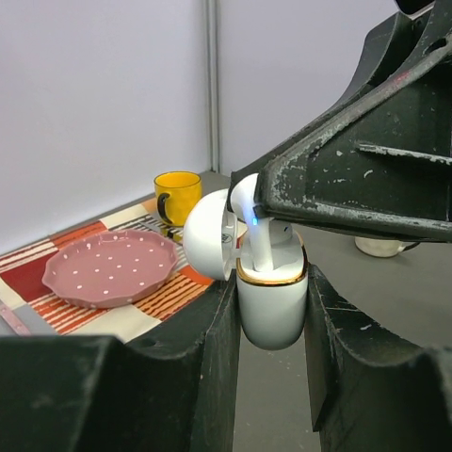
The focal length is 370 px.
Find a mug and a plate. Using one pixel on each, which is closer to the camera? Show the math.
Mug: at (178, 193), depth ≈ 67.8 cm
Plate: at (111, 268), depth ≈ 57.4 cm
Compare the depths: 57.4 < 67.8
Closer to the camera: plate
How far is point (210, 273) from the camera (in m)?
0.112
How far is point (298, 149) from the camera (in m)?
0.104
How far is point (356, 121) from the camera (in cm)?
11.3
